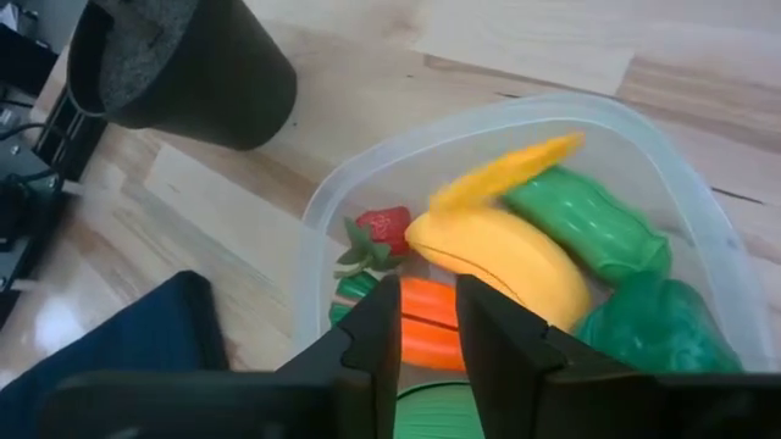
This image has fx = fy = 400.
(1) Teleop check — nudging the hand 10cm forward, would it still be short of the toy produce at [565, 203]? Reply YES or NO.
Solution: NO
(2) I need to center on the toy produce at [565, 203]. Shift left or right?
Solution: Right
